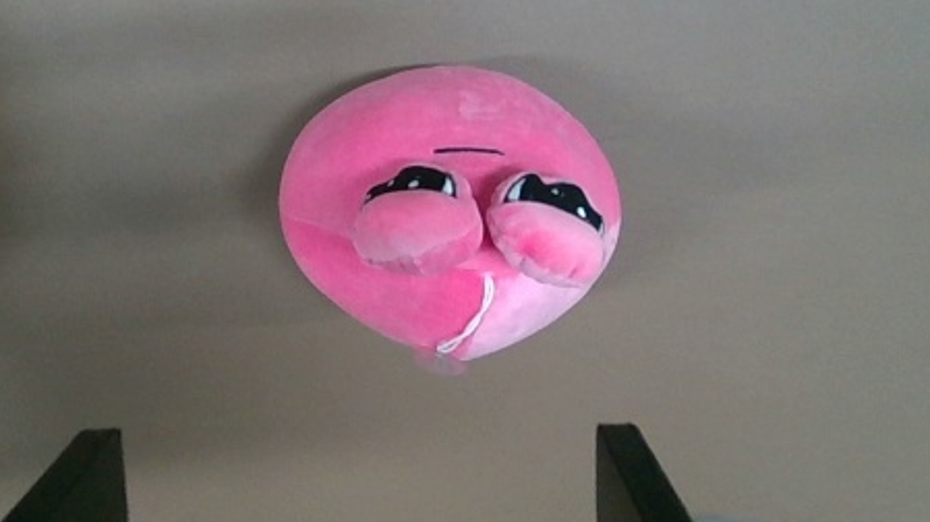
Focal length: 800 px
Can I get the width of the toy? Round it. Answer: 0.16 m
Range to the toy? Round it. Answer: 0.33 m
